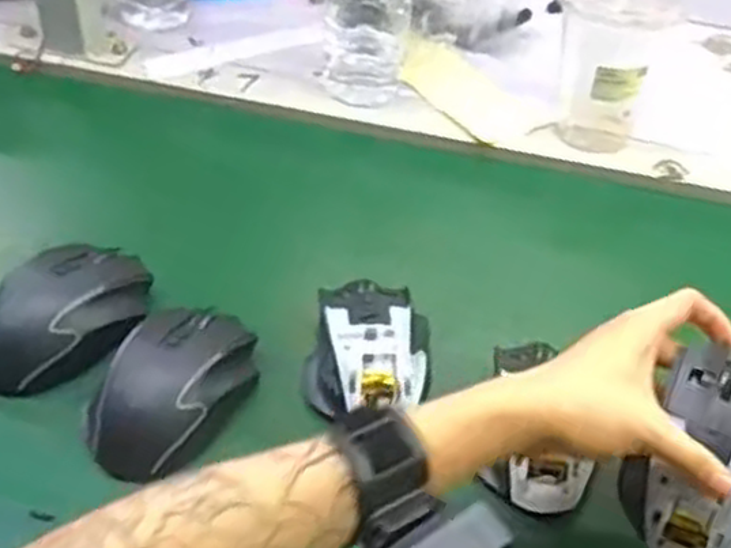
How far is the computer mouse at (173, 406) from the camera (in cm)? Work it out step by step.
Edges: (233, 316), (106, 474)
Actual span ≈ 11.6 cm
Span in pixels = √((233 − 106)² + (474 − 316)²) = 203 px
Focal length ≈ 970 px
Depth = focal length × actual span / span in pixels = 970 × 11.6 / 203 = 55.4 cm
